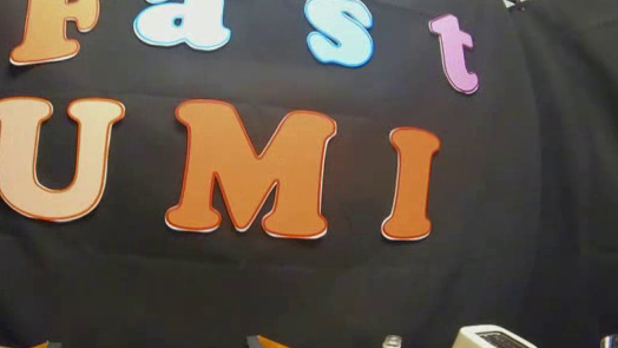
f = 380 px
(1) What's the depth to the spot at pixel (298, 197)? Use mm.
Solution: Approx. 824 mm
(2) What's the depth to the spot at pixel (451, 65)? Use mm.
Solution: Approx. 964 mm
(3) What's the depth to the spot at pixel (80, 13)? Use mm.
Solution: Approx. 704 mm
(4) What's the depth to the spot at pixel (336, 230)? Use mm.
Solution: Approx. 859 mm
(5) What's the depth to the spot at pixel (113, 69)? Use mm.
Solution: Approx. 715 mm
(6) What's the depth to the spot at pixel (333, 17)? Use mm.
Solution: Approx. 866 mm
